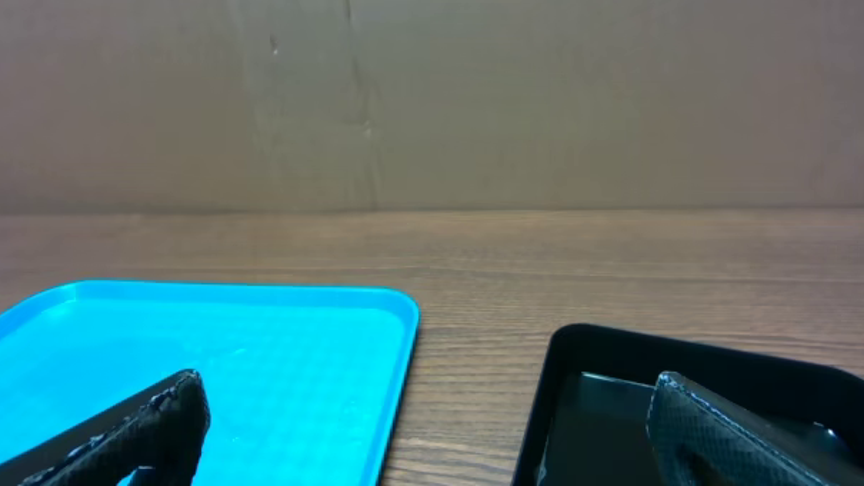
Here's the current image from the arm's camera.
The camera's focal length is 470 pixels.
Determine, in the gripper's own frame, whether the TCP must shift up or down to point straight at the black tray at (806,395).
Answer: down
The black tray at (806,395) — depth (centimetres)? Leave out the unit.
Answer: 28.7
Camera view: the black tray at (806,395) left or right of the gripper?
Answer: right
